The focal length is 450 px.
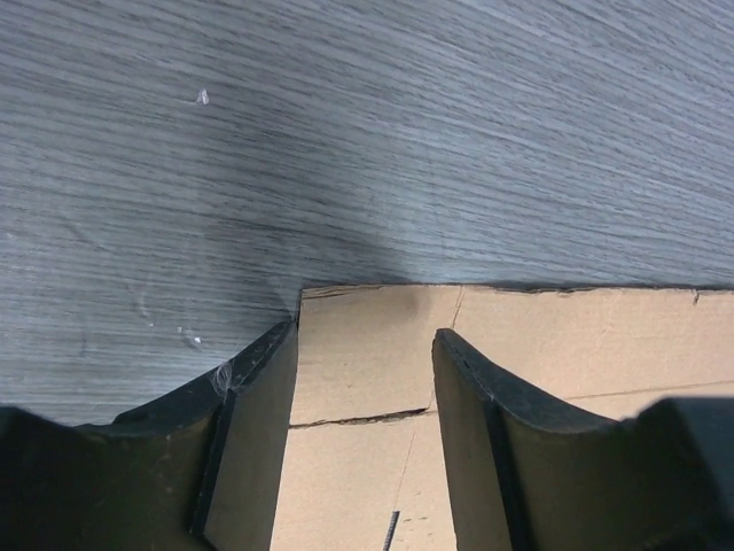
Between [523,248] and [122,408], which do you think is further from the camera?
[523,248]

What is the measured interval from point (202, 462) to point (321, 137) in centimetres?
9.0

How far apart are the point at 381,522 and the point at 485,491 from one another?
0.490 feet

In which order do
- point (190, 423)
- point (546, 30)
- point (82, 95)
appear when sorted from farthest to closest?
point (546, 30) → point (82, 95) → point (190, 423)

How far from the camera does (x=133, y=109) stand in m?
0.109

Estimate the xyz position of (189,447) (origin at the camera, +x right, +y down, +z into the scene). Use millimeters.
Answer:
(-25, 23, 62)

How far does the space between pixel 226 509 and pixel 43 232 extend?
0.087m

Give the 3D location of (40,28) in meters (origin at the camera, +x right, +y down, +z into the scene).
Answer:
(-0.071, -0.054, 0.097)

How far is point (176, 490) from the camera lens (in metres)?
0.058

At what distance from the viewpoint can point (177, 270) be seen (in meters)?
0.130

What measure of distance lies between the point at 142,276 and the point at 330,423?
0.088m

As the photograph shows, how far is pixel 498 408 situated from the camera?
0.080 metres

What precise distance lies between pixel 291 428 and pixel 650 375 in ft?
0.589

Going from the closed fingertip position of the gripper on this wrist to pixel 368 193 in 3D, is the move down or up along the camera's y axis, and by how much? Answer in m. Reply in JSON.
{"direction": "up", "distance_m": 0.043}

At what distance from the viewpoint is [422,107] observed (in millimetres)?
130

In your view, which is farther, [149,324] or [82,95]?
[149,324]

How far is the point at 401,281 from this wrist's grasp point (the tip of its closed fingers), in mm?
22

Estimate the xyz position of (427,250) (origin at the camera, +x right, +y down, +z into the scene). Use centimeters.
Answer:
(2.0, -0.9, 15.3)

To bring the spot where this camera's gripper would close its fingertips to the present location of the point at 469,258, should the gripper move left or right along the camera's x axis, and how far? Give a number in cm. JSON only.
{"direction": "right", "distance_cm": 3.9}

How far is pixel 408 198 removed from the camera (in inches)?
5.61

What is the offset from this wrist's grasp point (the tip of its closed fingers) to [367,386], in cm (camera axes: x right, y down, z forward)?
(0.2, 2.4, 2.2)

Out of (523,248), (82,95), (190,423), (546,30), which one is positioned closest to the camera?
(190,423)

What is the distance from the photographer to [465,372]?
10.1 centimetres

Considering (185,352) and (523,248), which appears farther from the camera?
(523,248)

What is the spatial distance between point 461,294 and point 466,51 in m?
0.081

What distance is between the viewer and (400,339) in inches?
6.55

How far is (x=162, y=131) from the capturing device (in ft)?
0.370
